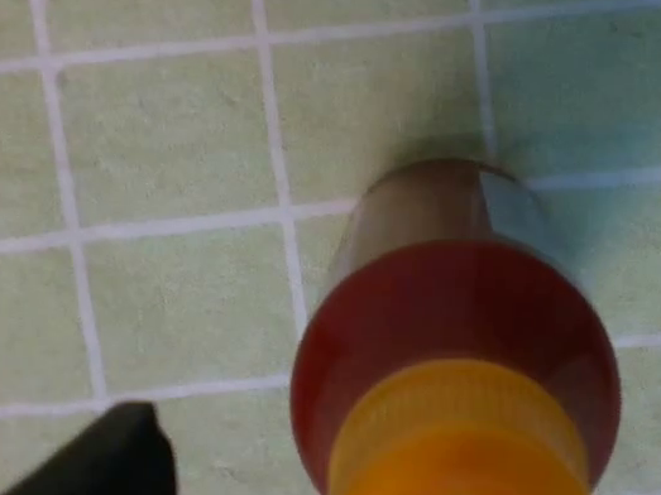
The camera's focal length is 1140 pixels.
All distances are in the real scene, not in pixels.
Prompt: How far is point <415, 494> to point <317, 67>?
Response: Approximately 15.3 centimetres.

Prompt: From the camera, how far is point <65, 188>?
Response: Approximately 26.9 centimetres.

Prompt: What depth does the camera see point <291, 251> at?
Response: Approximately 26.6 centimetres.

Prompt: I need the depth offset of point <317, 67> relative to point <415, 494>, please.
Response: Approximately 13.8 centimetres.

